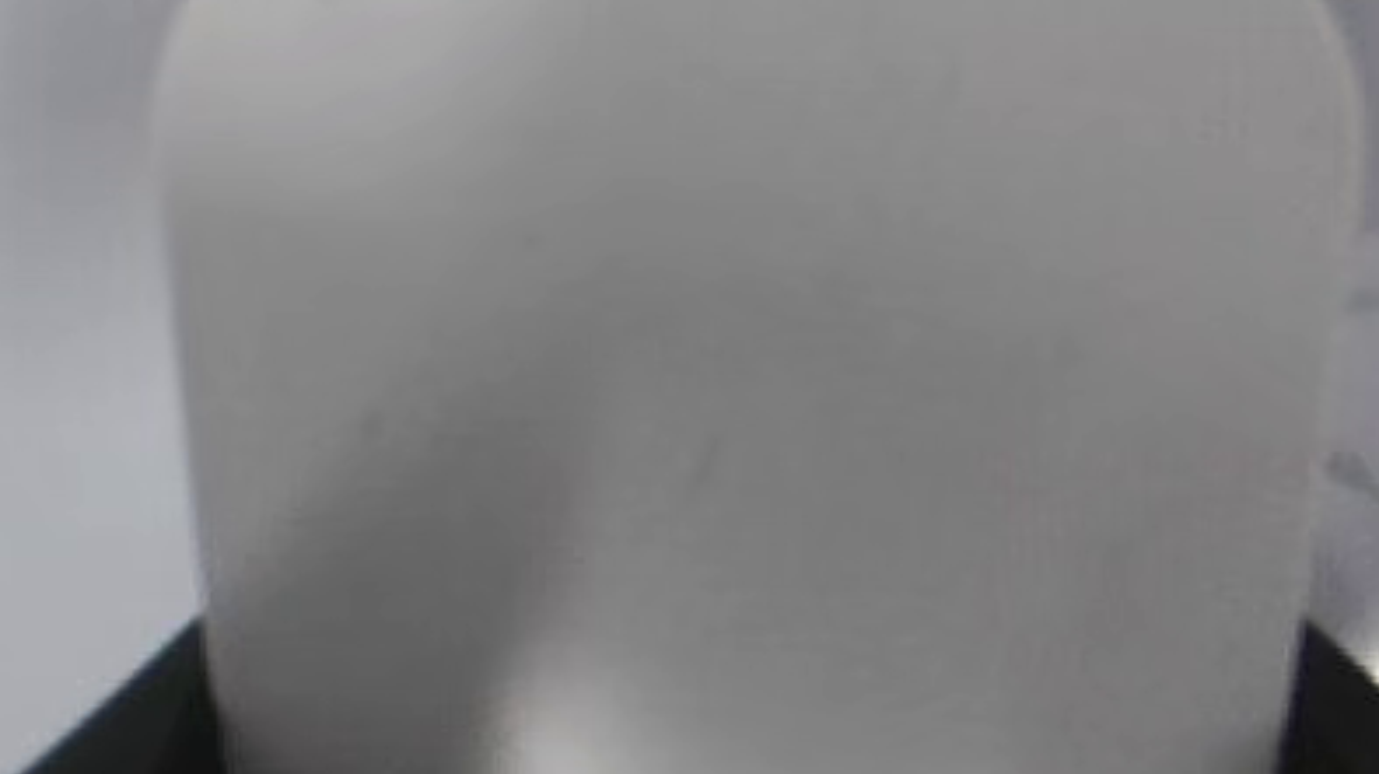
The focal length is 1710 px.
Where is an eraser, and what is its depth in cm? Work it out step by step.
Pixel: (754, 467)
Edges: (197, 535), (1307, 535)
Size in pixels = 1307 - 197 = 1110 px
True size ~ 6.1 cm
Depth = focal length * true size / size in pixels = 1710 * 6.1 / 1110 = 9.4 cm
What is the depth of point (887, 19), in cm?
8.6
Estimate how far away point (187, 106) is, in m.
0.089
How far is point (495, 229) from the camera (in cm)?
9.0
